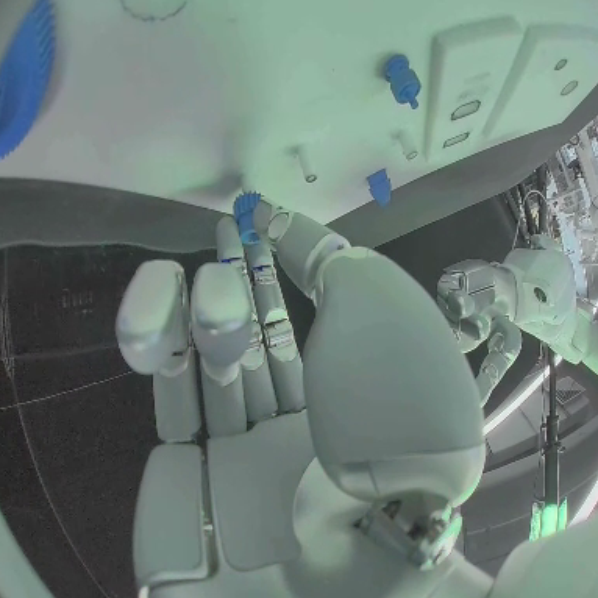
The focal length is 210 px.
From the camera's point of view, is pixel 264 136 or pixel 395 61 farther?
pixel 264 136

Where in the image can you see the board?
(309, 7)

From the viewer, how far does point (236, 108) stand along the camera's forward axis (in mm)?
78

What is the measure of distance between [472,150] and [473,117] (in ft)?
0.278

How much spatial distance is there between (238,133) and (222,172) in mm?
29

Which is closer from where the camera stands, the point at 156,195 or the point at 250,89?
the point at 250,89

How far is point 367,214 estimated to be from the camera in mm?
298

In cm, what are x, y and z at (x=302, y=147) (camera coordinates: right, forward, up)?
(0.1, 11.9, 7.6)

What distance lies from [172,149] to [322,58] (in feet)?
0.255

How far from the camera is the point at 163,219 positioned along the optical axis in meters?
0.137

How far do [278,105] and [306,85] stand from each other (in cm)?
1.6

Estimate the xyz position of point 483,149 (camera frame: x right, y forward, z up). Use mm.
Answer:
(207, 156, 136)

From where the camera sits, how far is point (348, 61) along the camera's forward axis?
0.067 m

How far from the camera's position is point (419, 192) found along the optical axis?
261 mm

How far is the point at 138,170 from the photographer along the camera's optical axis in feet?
0.278

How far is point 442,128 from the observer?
11.1 centimetres

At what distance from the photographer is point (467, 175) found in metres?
0.231
